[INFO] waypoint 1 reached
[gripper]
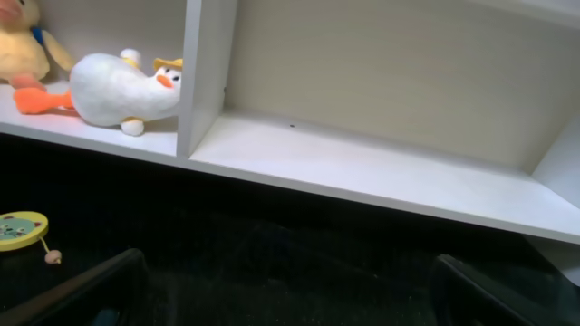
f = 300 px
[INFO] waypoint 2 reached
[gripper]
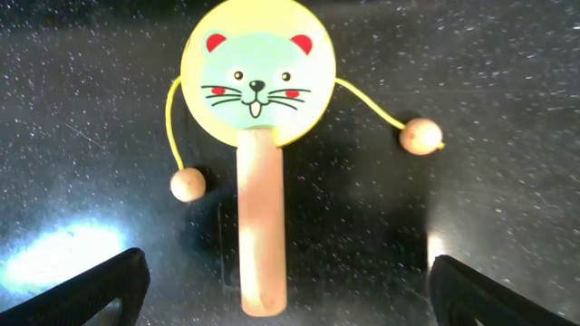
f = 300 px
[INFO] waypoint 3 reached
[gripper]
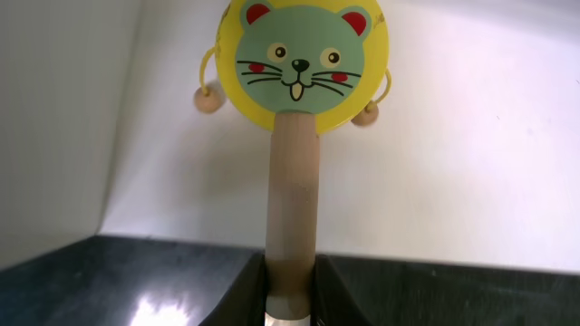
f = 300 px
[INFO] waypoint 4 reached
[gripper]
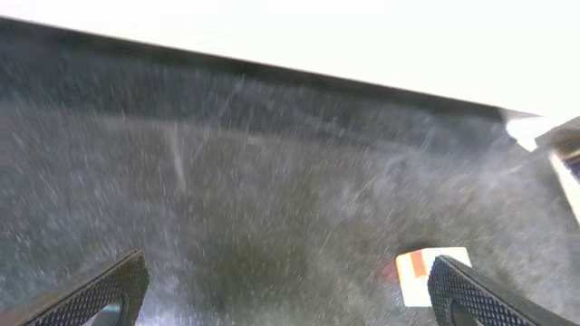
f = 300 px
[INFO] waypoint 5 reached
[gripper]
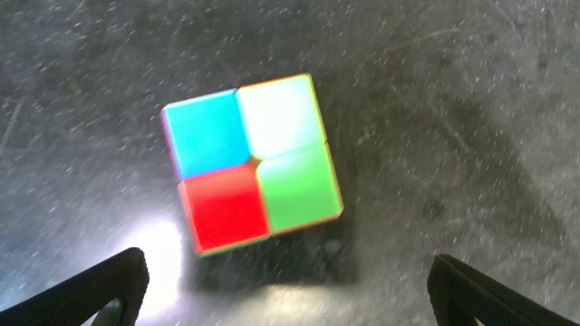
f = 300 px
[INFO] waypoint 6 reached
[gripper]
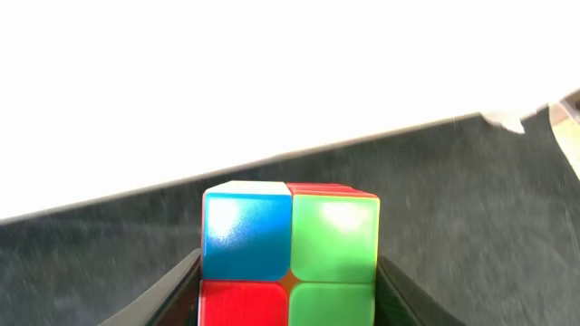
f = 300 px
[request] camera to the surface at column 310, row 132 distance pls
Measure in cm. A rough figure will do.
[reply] 20 cm
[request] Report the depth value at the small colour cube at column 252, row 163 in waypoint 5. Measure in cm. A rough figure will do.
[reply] 10 cm
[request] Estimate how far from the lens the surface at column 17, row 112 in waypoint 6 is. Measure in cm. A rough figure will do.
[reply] 19 cm
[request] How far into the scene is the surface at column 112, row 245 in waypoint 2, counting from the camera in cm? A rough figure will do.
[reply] 11 cm
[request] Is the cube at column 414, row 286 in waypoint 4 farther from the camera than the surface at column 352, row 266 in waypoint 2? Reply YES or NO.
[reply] YES
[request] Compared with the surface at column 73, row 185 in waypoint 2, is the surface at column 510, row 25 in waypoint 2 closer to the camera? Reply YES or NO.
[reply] YES
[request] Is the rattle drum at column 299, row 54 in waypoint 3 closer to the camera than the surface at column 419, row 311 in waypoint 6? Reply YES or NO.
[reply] NO
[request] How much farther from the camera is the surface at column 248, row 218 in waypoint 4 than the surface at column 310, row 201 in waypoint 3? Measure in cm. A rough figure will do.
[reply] 22 cm
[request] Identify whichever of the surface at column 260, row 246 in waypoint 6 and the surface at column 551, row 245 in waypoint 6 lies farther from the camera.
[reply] the surface at column 551, row 245 in waypoint 6
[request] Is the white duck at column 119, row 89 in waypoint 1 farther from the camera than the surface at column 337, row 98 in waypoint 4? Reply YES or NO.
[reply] NO
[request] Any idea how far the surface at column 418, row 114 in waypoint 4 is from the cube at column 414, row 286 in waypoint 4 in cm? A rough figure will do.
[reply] 26 cm
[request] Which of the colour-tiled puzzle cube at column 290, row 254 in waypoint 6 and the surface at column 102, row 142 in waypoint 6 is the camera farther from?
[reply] the surface at column 102, row 142 in waypoint 6
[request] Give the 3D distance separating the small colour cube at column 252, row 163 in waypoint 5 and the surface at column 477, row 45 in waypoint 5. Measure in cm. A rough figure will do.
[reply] 15 cm
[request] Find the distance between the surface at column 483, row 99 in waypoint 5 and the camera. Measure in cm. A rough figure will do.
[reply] 16 cm
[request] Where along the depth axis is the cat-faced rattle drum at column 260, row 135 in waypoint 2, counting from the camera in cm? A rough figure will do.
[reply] 8 cm
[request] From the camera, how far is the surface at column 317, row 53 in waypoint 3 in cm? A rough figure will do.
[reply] 9 cm
